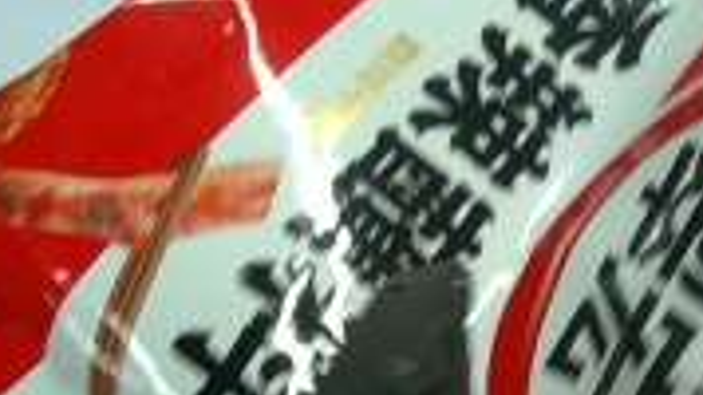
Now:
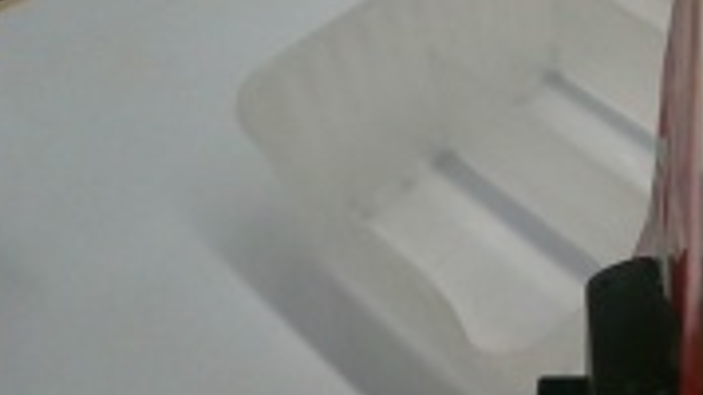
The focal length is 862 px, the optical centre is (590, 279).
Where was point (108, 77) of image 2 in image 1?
out of view
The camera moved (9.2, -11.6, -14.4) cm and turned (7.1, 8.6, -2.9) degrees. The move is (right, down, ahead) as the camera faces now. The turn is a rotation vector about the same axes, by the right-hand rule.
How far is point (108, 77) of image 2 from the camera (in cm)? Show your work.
Same point in image 1: out of view, so can't triangulate
Depth by eye ≈ 44.7 cm
